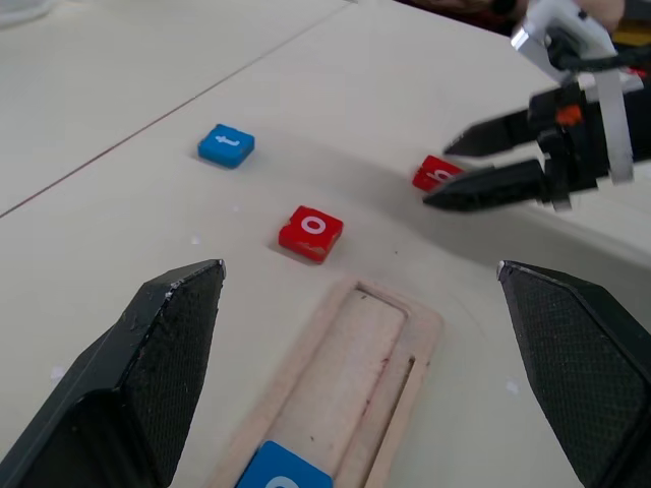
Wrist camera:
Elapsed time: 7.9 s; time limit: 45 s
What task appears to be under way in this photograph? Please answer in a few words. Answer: Handling small lettered blocks
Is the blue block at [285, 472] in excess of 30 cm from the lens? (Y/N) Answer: N
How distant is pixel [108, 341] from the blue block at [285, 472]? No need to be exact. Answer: Approximately 11 cm
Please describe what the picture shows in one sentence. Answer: Red and blue blocks with white markings and a light wooden tray rest on a pale table, with a black two-fingered gripper at the upper right and dark gripper fingers at the lower edges.
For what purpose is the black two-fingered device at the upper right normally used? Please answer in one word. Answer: Grasping
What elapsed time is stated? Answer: The stated elapsed time is 7.9 s.
